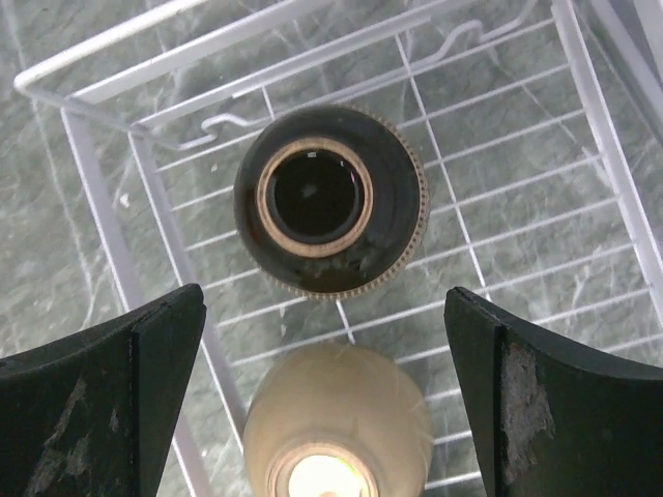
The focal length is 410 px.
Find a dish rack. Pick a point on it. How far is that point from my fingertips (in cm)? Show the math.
Where the fingertips would meet: at (330, 291), depth ~ 14.9 cm
Dish rack: at (425, 38), depth ~ 27.6 cm
Forward = object depth - fingertip depth = 27.6 - 14.9 = 12.7 cm
Right of the fingertips ~ 6.2 cm
Down from the fingertips ~ -15.8 cm
Straight-line distance = sqrt(forward**2 + right**2 + down**2) = sqrt(12.7**2 + 6.2**2 + (-15.8)**2) = 21.2 cm
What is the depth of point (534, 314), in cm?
27.5
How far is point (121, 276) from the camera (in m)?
0.197
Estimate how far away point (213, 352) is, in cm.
25.2
